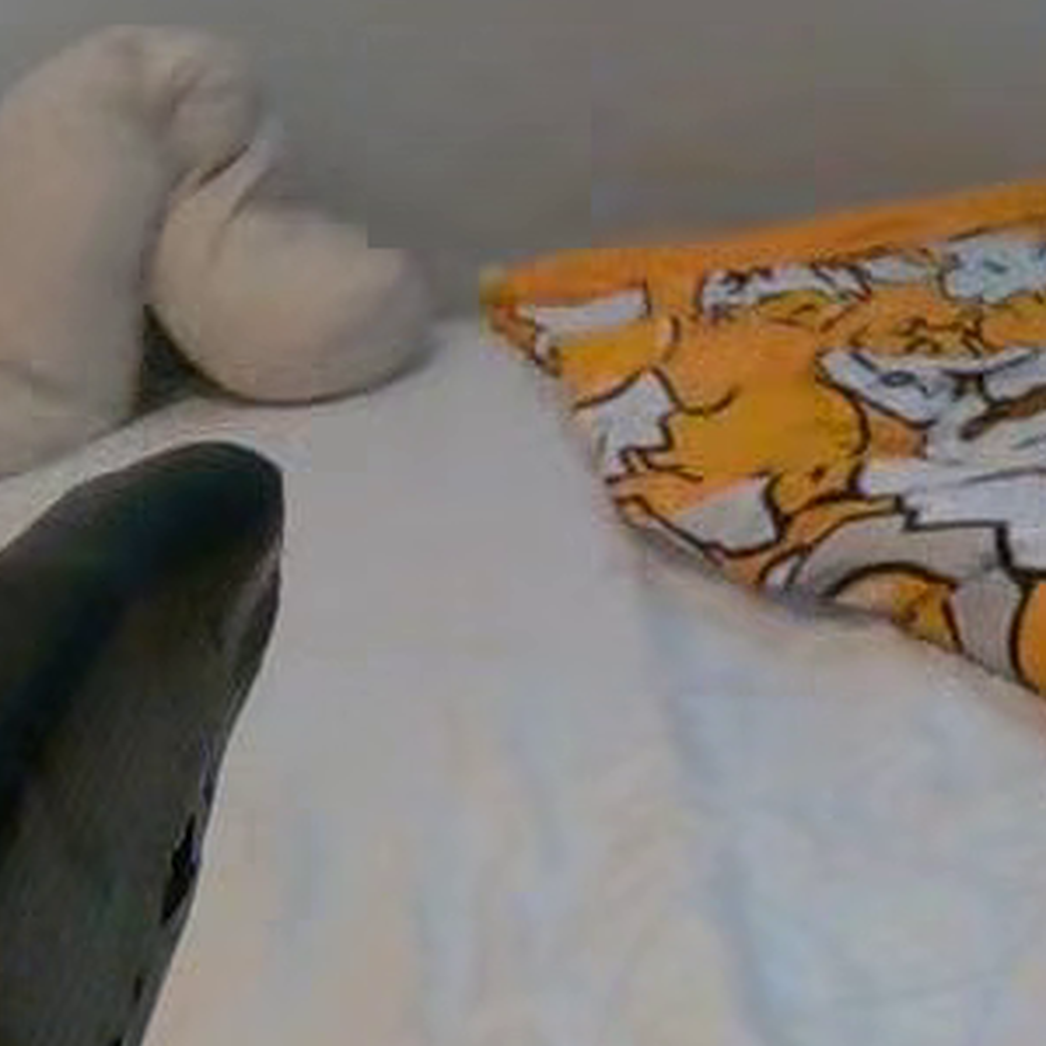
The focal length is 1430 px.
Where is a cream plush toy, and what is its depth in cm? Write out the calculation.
Pixel: (120, 162)
Opposite edges: (42, 68), (126, 415)
Size in the image = √((126 - 42)² + (415 - 68)²) = 357 px
Real size ≈ 26.0 cm
Depth = focal length × real size / size in the image = 1430 × 26.0 / 357 = 104.1 cm
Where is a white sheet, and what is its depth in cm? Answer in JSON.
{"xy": [648, 907], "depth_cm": 48.1}
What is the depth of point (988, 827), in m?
0.50
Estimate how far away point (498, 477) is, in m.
0.86
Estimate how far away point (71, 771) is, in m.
0.07
